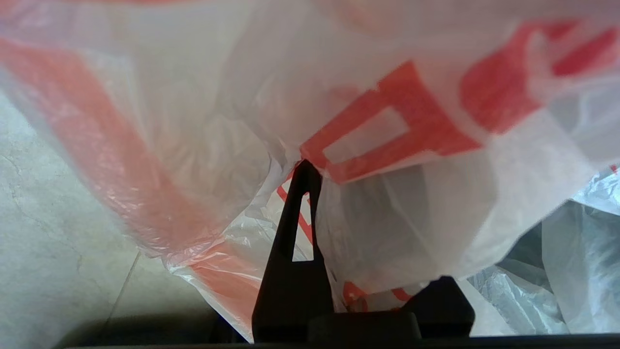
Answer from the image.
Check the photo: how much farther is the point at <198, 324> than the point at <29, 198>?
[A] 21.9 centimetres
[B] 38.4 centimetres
[A]
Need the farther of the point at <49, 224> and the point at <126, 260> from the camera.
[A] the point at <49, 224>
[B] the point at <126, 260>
[B]
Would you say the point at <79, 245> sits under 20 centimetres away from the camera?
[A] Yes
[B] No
[B]
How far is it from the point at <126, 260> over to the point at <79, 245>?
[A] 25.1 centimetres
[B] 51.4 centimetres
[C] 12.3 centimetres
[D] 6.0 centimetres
[D]
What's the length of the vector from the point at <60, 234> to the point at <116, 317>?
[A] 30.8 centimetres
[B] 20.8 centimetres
[B]
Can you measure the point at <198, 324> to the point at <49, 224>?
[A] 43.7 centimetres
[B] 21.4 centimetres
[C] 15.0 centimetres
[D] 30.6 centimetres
[D]
